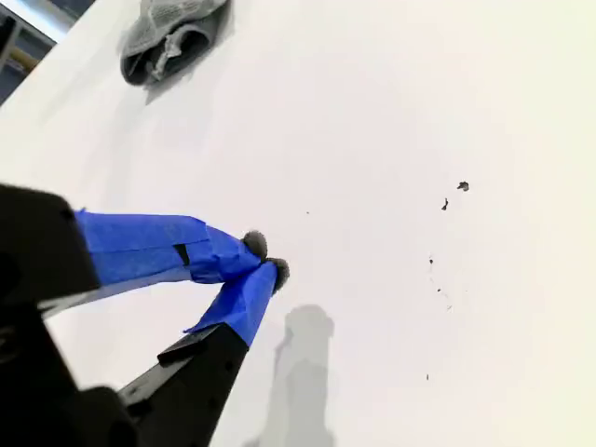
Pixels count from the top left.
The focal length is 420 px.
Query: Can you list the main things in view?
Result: A gripper, a grey cloth, a white surface and small dark specks
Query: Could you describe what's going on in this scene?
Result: A dark gripper with its fingers wrapped in tape reaches over a plain white surface, casting a shadow on it. A crumpled cloth lies near the top left, and a few small dark marks or bits are scattered on the right.
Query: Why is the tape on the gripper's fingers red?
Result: It isn't red; the tape is blue.
Query: Which one is more in the foreground, the towel at x=172, y=32 or the point at x=566, y=225?
Result: the point at x=566, y=225
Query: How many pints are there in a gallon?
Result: Eight pints
